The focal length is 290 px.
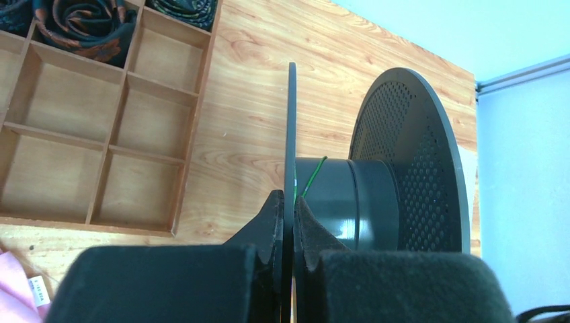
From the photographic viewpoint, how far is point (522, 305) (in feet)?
2.31

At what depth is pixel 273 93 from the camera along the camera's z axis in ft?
1.53

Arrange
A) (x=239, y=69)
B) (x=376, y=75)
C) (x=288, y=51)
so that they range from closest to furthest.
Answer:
(x=239, y=69) → (x=288, y=51) → (x=376, y=75)

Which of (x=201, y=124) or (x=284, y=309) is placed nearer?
(x=284, y=309)

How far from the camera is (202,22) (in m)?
0.37

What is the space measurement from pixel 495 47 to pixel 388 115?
2.250 feet

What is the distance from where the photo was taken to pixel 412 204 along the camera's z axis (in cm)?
14.1

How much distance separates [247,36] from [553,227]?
798 millimetres

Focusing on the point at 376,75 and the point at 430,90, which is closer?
the point at 430,90

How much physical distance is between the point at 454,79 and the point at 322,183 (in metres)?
0.74

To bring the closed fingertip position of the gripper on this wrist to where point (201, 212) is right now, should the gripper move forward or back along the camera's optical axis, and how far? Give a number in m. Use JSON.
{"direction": "forward", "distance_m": 0.243}

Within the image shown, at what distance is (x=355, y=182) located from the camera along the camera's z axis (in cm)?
17.0

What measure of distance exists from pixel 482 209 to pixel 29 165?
973mm

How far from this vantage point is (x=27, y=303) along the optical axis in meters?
0.28

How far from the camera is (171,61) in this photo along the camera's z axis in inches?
15.30

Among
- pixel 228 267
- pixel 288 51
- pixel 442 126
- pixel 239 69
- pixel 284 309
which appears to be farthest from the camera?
pixel 288 51

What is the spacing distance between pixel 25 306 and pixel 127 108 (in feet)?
0.75

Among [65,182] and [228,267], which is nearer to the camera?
[228,267]

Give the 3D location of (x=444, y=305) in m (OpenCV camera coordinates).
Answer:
(0.016, 0.015, 0.030)

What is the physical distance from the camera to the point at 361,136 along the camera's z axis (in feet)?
0.71

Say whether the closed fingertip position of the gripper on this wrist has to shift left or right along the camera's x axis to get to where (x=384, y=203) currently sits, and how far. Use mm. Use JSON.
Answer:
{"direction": "right", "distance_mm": 53}

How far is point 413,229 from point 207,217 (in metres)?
0.31

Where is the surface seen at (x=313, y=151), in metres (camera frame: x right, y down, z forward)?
(0.040, -0.023, 0.496)

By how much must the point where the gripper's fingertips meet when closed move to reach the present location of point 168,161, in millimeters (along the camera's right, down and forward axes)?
(-147, -22, 202)

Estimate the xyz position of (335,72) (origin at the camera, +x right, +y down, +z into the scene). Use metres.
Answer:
(0.084, -0.171, 0.538)

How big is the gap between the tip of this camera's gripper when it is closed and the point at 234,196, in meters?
0.28

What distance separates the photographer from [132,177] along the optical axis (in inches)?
13.83
